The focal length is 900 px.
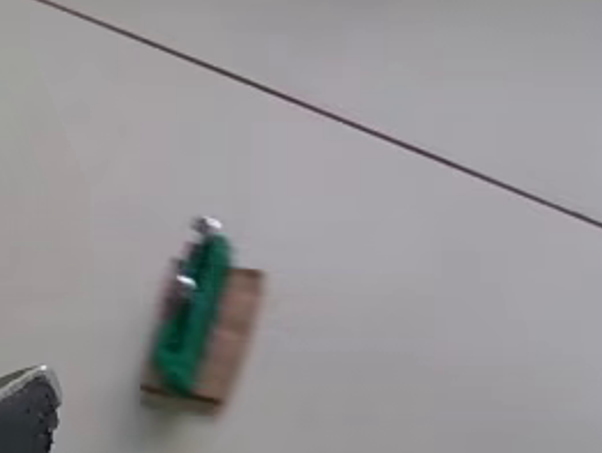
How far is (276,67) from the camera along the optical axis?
312 millimetres

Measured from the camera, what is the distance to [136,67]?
0.32 metres

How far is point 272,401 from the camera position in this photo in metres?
0.23

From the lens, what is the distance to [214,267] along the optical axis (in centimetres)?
23.8

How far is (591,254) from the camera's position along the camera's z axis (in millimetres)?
256

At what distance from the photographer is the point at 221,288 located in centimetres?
23.9

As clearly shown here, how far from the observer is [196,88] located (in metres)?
0.31

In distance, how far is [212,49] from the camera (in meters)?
0.32
